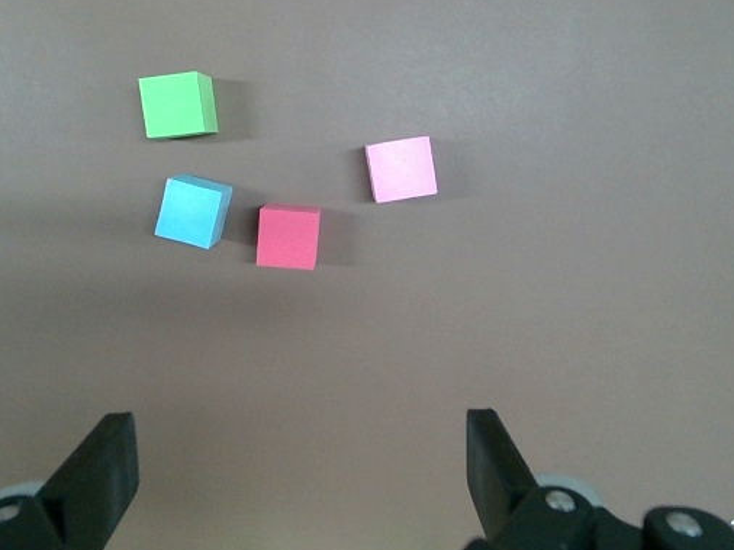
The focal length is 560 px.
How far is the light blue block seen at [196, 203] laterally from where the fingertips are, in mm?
132 left

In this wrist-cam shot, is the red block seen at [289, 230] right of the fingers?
No.

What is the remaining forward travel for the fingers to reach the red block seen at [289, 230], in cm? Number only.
41.4

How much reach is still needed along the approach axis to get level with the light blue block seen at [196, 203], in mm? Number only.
416

